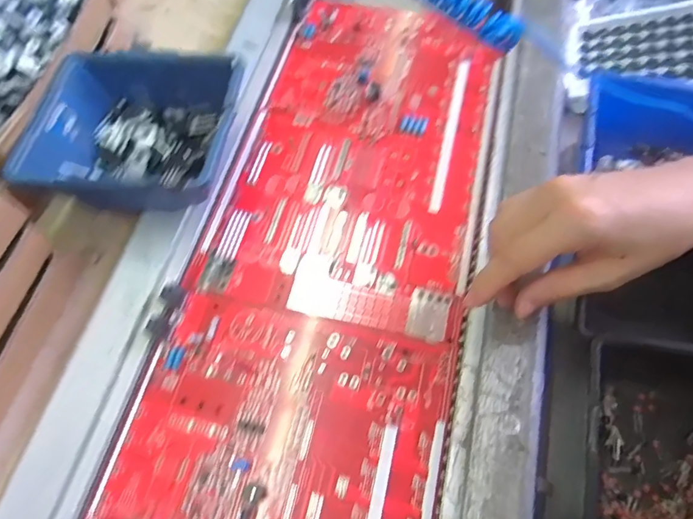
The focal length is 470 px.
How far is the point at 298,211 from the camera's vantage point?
1.180ft

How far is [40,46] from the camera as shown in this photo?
0.365 meters

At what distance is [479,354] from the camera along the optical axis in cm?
29.2

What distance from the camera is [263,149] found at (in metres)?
0.387

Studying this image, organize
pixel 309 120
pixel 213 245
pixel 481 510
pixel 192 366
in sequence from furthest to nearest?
1. pixel 309 120
2. pixel 213 245
3. pixel 192 366
4. pixel 481 510

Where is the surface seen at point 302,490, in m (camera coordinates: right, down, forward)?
(-0.026, 0.137, 0.275)

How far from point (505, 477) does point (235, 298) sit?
0.675ft

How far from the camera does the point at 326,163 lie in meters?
0.377

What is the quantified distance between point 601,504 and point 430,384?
13.6 cm

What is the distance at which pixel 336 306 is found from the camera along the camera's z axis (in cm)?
32.4

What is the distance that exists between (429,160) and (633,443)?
0.248m

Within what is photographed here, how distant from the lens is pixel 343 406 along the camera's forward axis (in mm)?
295

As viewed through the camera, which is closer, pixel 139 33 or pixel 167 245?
pixel 167 245

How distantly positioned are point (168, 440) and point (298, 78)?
0.307 meters

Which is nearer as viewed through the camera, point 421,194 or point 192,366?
point 192,366

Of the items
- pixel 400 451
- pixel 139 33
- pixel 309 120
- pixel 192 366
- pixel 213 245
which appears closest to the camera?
pixel 400 451

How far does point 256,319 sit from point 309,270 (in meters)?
0.050

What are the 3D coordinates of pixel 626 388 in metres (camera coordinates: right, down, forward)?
(0.197, 0.091, 0.320)

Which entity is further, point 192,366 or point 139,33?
point 139,33

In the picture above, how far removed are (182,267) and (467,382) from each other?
208mm

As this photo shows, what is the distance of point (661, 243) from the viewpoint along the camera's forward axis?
23.1 centimetres

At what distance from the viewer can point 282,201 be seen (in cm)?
36.4

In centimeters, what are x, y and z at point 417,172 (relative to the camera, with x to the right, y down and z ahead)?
(5.6, -6.9, 36.9)
